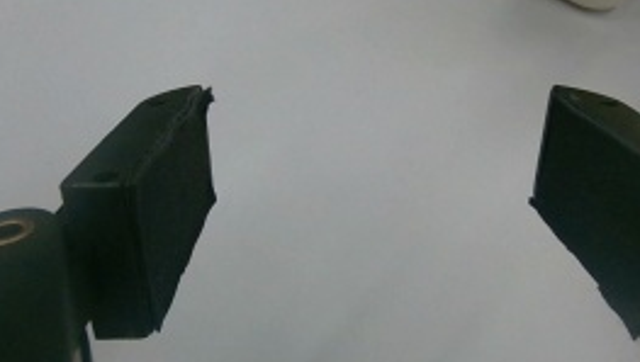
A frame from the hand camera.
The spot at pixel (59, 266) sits 6.9 centimetres from the camera.
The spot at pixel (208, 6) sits 30.7 centimetres from the camera.
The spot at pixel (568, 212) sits 9.7 centimetres from the camera.
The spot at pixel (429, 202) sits 23.6 centimetres from the camera.
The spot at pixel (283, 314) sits 20.3 centimetres from the camera.
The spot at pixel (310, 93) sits 27.1 centimetres from the camera.
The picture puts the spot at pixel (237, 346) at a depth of 19.6 centimetres.
